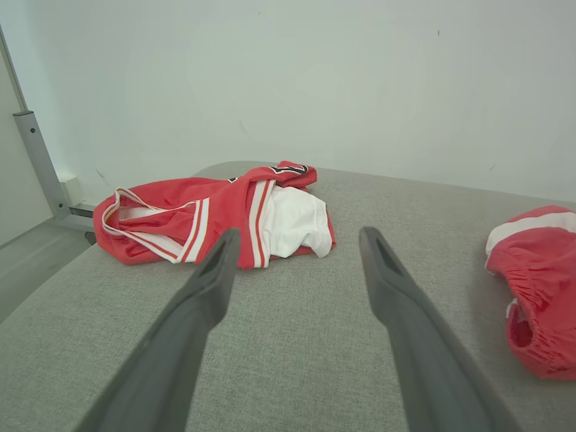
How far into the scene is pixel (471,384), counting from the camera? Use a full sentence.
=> Pixel (471,384) lies at roughly 5.4 centimetres from the camera.
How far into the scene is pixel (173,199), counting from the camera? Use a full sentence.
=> Pixel (173,199) lies at roughly 39.2 centimetres from the camera.
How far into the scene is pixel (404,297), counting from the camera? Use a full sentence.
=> Pixel (404,297) lies at roughly 7.6 centimetres from the camera.
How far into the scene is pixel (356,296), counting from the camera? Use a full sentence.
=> Pixel (356,296) lies at roughly 25.6 centimetres from the camera.
